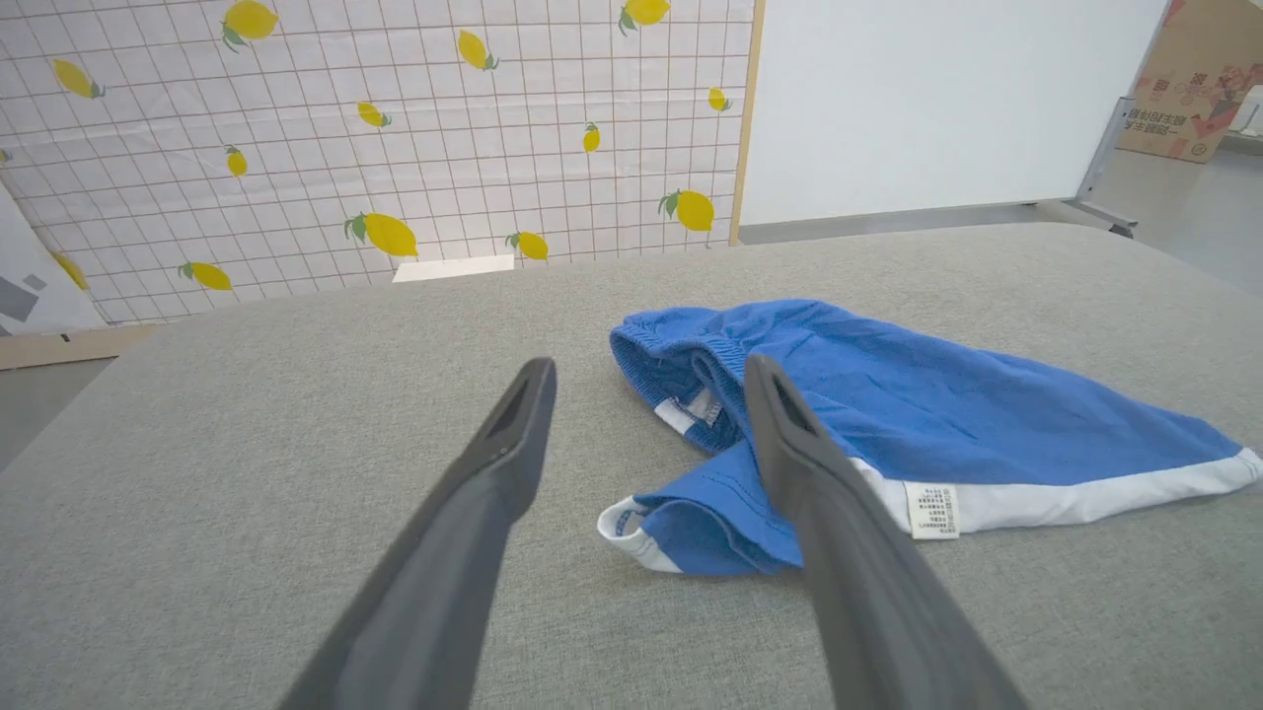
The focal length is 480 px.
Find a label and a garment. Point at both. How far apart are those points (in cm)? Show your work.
Label: at (931, 496), depth ≈ 23.3 cm
Garment: at (1054, 452), depth ≈ 25.1 cm
Gap in the image plane ≈ 8.2 cm
Depth gap = 25.1 − 23.3 = 1.8 cm
Straight-line distance = √(gap in the image plane² + depth gap²) = √(8.2² + 1.8²) = 8.4 cm
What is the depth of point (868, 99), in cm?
110.8
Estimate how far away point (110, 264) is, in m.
0.82
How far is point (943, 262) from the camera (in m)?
0.46
